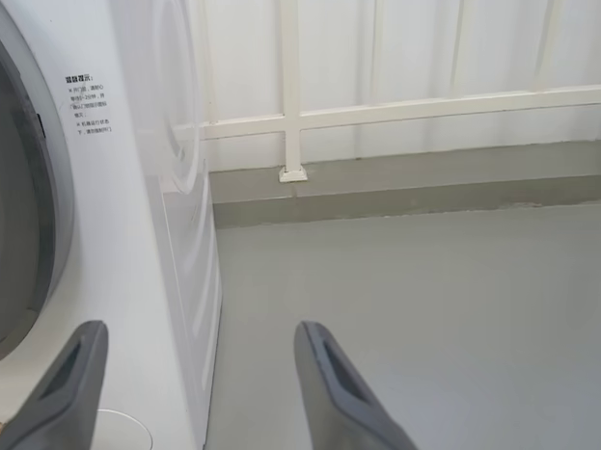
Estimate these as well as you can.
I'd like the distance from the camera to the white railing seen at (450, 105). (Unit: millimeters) 1232 millimetres
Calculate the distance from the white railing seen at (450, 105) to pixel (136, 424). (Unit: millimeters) 1028 millimetres
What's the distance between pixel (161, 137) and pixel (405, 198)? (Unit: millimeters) 867 millimetres
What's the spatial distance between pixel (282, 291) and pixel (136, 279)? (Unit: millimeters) 553 millimetres
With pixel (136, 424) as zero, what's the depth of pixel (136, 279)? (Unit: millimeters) -88 millimetres
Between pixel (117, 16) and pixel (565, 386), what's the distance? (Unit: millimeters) 736 millimetres
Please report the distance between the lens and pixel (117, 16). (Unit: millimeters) 339 millimetres
